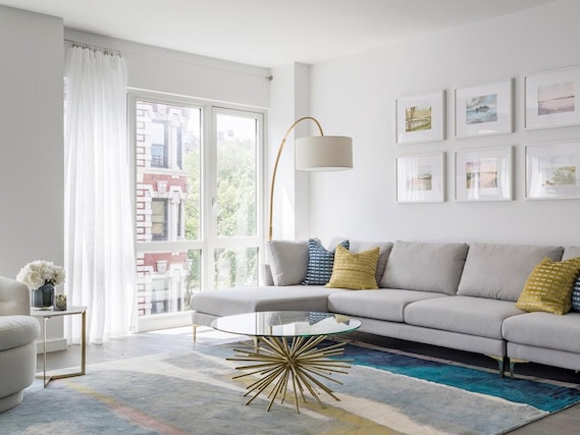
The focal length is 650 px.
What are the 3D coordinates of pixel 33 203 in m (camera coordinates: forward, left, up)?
(5.23, 2.06, 0.11)

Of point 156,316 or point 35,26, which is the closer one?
point 35,26

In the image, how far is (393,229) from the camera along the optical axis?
6.15 metres

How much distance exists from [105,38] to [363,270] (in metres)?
3.14

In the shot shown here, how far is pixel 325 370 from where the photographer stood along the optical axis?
394 cm

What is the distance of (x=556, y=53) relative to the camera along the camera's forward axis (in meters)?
4.94

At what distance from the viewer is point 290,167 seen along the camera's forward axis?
6.92 m

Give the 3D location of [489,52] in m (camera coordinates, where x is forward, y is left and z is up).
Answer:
(5.38, -1.67, 1.38)

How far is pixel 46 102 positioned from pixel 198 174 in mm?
1802

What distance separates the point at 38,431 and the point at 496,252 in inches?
135

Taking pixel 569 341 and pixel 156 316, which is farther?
pixel 156 316

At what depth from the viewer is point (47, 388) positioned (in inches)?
162

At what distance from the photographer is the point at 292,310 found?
521cm

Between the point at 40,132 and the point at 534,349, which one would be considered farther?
the point at 40,132

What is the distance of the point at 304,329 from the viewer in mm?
3737

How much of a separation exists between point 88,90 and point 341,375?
3355 millimetres

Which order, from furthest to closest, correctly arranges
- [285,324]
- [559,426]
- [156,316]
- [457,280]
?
[156,316] → [457,280] → [285,324] → [559,426]

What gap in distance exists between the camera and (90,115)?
5728 millimetres

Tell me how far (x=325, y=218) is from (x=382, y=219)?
0.77m

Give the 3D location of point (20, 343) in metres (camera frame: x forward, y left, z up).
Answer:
(3.72, 1.53, -0.72)

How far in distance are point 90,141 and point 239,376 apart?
8.92ft

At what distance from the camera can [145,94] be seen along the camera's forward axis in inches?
249

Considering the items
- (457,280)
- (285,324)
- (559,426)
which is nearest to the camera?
(559,426)
